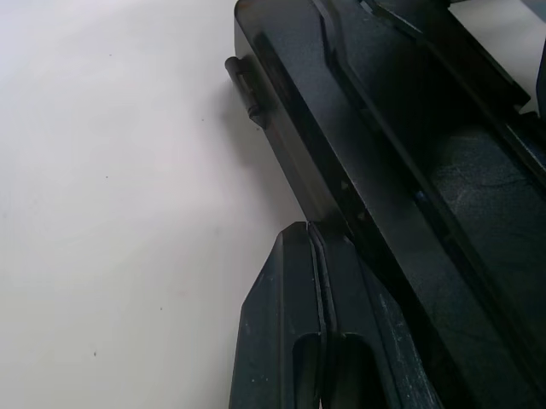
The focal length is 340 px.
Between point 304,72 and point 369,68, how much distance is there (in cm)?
1.9

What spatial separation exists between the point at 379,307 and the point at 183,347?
0.185 feet

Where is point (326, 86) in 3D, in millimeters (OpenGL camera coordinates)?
(14, 33, -92)

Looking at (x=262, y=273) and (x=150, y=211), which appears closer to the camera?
(x=262, y=273)

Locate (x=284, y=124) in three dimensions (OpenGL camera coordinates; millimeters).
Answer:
(3, 23, -95)

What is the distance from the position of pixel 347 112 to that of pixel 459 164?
0.101 ft

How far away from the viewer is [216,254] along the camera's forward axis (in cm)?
10.2

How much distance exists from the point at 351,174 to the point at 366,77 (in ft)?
0.11

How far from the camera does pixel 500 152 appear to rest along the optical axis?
0.09 meters

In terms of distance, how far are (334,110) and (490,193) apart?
0.04 meters

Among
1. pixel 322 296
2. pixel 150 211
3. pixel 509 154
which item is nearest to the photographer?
pixel 322 296

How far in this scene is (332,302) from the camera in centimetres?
6.3

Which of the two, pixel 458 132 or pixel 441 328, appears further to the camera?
pixel 458 132

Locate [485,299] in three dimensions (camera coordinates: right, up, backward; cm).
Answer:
(4.4, -1.9, -6.9)

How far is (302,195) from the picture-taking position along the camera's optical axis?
0.10 m

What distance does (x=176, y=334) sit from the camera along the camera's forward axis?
0.09m

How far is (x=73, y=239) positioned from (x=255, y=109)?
0.07 meters

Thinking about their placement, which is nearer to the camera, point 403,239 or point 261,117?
point 403,239

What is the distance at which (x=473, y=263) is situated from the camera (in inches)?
2.85

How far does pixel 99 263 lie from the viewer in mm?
100

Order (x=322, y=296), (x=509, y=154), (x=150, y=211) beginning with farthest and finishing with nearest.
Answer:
(x=150, y=211), (x=509, y=154), (x=322, y=296)

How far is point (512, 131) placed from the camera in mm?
89

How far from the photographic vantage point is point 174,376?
89 mm
